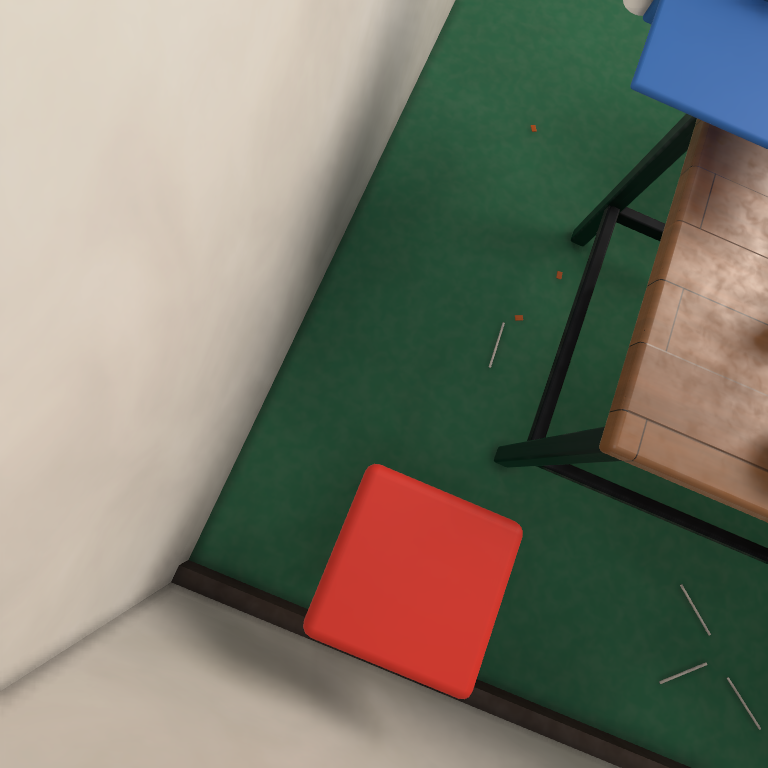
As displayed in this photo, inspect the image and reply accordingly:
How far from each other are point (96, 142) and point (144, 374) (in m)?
0.348

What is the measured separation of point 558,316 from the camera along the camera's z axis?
1739 mm

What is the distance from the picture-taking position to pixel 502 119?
1882 mm

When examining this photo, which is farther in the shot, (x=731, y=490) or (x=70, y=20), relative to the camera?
(x=731, y=490)

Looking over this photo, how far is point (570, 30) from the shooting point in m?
2.004

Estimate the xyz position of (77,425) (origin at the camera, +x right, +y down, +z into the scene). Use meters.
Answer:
(-0.377, 0.051, 0.578)

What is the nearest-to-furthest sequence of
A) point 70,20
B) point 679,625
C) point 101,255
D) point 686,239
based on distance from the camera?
point 70,20 < point 101,255 < point 686,239 < point 679,625

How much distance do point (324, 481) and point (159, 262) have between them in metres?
1.050

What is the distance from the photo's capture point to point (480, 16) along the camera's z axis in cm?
197.0

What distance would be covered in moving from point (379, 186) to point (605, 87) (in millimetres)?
1083

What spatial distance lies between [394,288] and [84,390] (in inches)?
49.19

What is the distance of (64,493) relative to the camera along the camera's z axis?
0.613 metres

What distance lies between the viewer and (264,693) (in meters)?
0.956

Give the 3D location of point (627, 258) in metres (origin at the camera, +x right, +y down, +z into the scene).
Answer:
(0.940, -0.485, 1.817)

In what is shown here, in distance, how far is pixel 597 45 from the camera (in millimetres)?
2004

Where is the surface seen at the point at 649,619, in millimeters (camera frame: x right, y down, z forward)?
(880, 780, 1559)

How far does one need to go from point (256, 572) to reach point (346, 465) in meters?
0.428

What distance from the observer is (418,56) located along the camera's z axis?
1.703 meters

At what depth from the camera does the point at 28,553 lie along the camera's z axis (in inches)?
23.22

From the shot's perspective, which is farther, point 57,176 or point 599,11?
point 599,11

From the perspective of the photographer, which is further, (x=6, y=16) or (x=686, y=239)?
(x=686, y=239)

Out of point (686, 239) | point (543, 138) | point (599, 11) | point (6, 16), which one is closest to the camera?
point (6, 16)

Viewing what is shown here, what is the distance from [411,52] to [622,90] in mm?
1005
